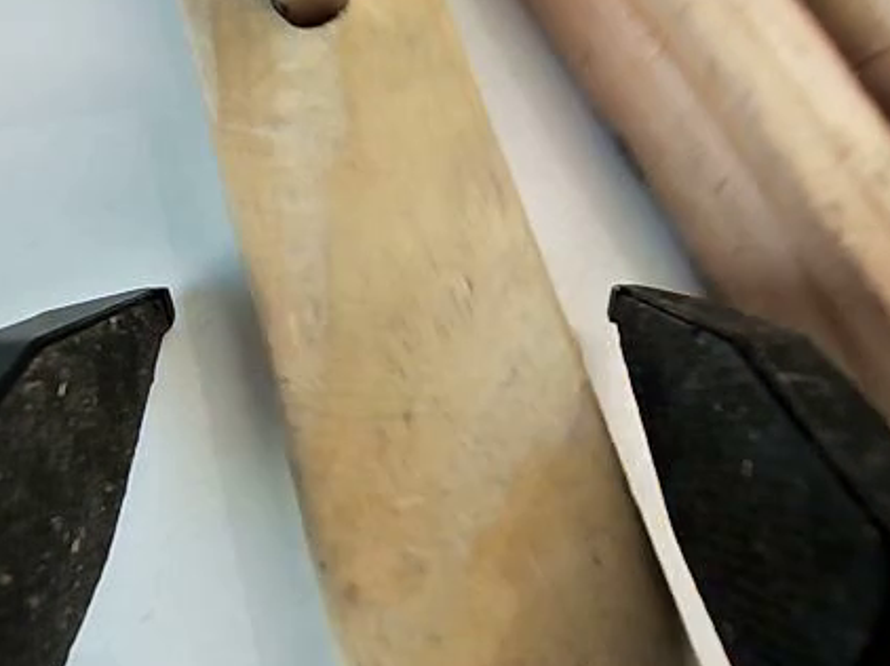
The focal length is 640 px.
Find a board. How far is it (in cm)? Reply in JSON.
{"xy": [494, 591], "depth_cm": 7.9}
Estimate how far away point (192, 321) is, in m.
0.11
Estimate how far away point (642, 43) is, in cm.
11.3
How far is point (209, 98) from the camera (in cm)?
9.8
